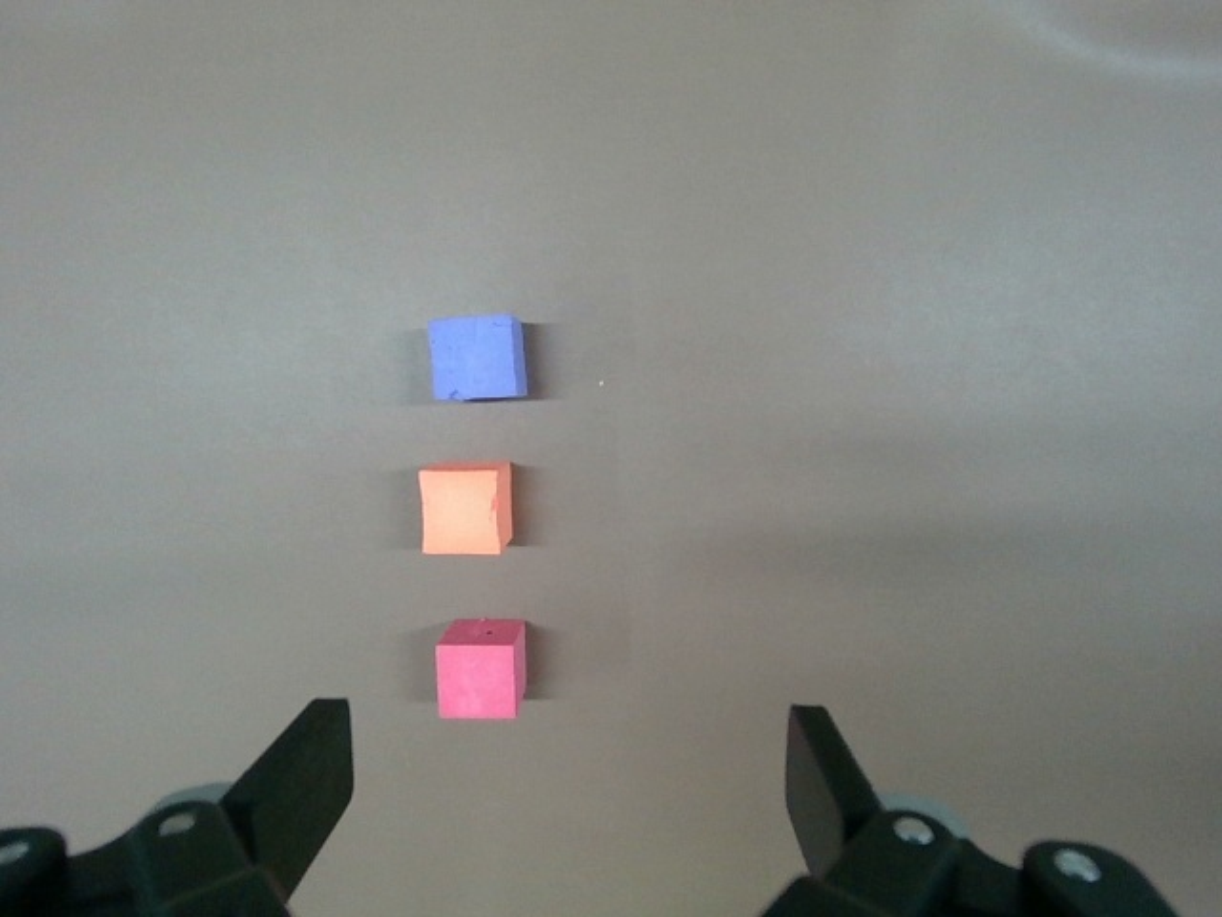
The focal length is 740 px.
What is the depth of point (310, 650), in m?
0.62
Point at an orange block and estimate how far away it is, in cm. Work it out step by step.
Pixel: (464, 495)
Opposite edges: (464, 463), (464, 553)
Apparent size = 553 - 463 = 90 px
Physical size ≈ 6.7 cm
Distance from the camera = focal length * physical size / apparent size = 740 * 6.7 / 90 = 55.1 cm
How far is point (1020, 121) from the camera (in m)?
0.57
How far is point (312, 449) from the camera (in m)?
0.60
